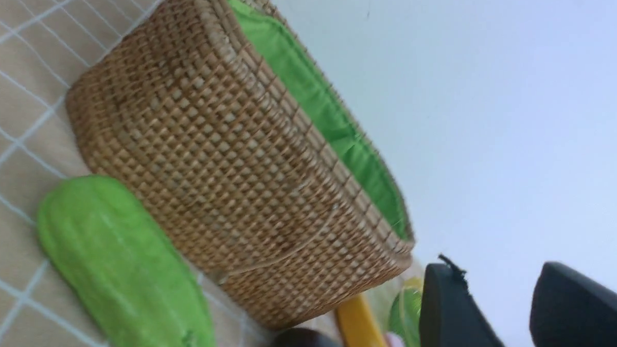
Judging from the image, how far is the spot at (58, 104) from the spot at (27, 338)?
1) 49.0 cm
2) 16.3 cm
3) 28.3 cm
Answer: 2
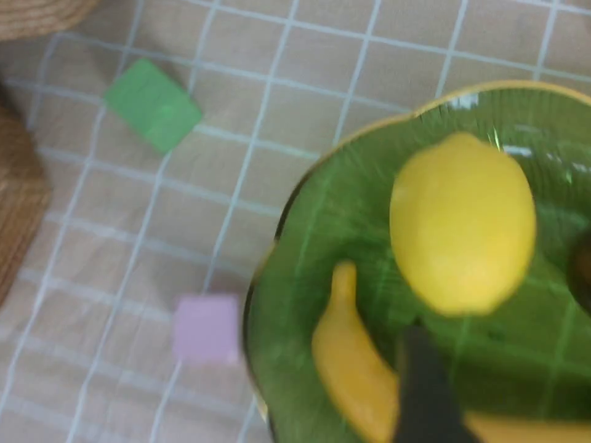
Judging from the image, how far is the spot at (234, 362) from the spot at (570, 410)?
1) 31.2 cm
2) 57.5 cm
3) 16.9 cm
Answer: 3
